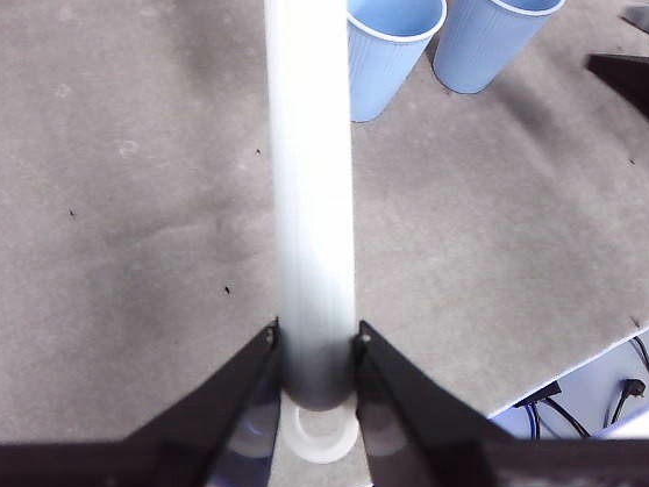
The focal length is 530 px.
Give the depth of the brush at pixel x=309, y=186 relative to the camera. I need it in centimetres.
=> The z-distance from the camera to the brush at pixel x=309, y=186 is 11.4 centimetres.
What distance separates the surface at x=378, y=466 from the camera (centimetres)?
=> The surface at x=378, y=466 appears at a camera distance of 10.6 centimetres.
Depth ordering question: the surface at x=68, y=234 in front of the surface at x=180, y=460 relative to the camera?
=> no
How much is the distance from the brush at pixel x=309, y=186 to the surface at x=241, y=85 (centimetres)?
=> The actual distance between the brush at pixel x=309, y=186 and the surface at x=241, y=85 is close to 35.4 centimetres.
